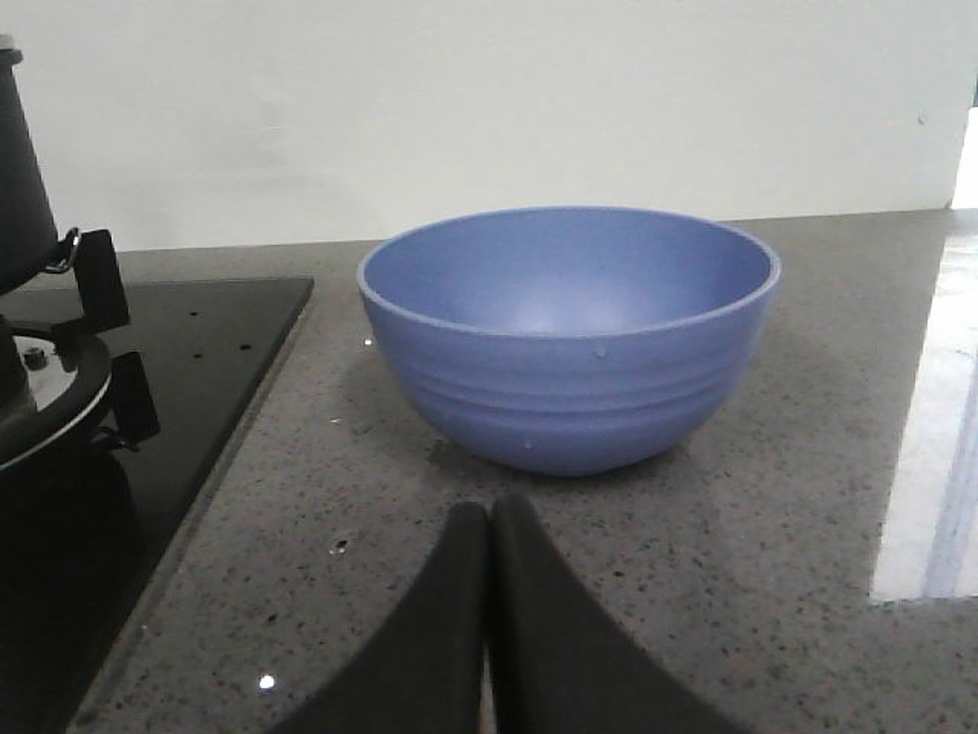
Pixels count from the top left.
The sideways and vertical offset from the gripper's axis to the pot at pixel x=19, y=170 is 183 mm to the left and 34 mm up.
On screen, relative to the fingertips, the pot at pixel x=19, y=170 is higher.
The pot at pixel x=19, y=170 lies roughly 276 mm from the fingertips.
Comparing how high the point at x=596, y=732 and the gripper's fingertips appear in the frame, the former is lower.
